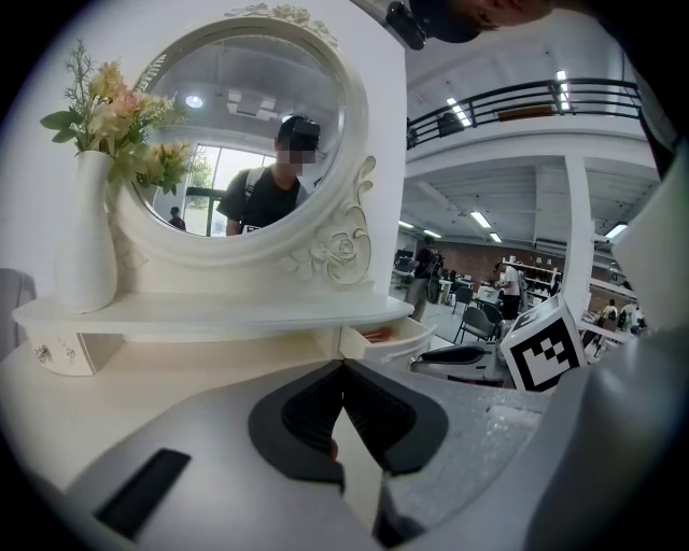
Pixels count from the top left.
Input: Camera-to-spot at pixel (368,347) range? Give it in centimeters. Just the number.
Output: 19.3
Input: Between the spot at pixel (310,276) and the spot at pixel (278,210), how far is it? Give it in centimeters. Just the number.
Output: 14.1
Input: Next: the spot at pixel (310,276) or the spot at pixel (448,357), which is closer to the camera?
Output: spot at pixel (448,357)
Input: Depth of the spot at pixel (278,210) from the viewer? Give it in centimeters. Just the number.
Output: 28.1
Input: what depth is the spot at pixel (307,386) at
Give it in centimeters. Just the number.
Output: 7.0
Input: does the camera sit more than 51 centimeters from the spot at pixel (272,265)
Output: No
Input: need distance the spot at pixel (368,347) to the spot at pixel (307,386)
Give it in centimeters. Just the number.
Output: 13.7
Input: Range to the spot at pixel (491,335)? Give it in centimeters. Just the number.
Output: 172.4
